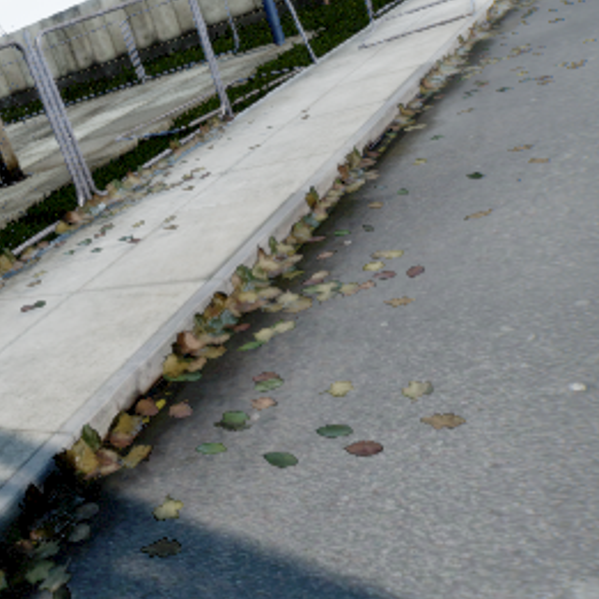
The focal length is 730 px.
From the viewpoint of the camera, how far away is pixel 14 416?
4193 mm

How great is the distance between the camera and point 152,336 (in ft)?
15.6

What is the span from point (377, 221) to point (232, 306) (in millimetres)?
1532

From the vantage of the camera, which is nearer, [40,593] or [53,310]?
[40,593]

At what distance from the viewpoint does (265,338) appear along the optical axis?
15.6ft

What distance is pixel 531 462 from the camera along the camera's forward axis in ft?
10.6

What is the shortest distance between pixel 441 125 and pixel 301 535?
608cm

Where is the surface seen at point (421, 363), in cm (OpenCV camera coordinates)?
(58, 32, 407)

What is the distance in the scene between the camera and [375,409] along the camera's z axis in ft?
12.4

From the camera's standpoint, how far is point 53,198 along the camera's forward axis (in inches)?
410

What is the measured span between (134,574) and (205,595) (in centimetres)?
37

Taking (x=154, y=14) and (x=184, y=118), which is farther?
(x=154, y=14)

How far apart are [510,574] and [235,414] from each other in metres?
1.68

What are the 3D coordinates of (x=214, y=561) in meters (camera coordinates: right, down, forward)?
(-0.37, 1.06, 3.07)

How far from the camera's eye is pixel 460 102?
8980 millimetres

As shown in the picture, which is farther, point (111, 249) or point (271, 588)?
point (111, 249)

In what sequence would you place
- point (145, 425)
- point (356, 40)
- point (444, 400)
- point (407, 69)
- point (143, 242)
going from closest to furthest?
1. point (444, 400)
2. point (145, 425)
3. point (143, 242)
4. point (407, 69)
5. point (356, 40)

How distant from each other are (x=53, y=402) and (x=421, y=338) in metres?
2.13

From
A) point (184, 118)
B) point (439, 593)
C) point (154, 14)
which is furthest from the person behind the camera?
point (154, 14)

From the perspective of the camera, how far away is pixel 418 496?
10.4 feet

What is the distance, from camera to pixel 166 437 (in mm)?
3988

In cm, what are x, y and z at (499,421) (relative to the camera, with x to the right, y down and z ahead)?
(81, 51, 350)

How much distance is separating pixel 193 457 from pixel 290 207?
3159 millimetres
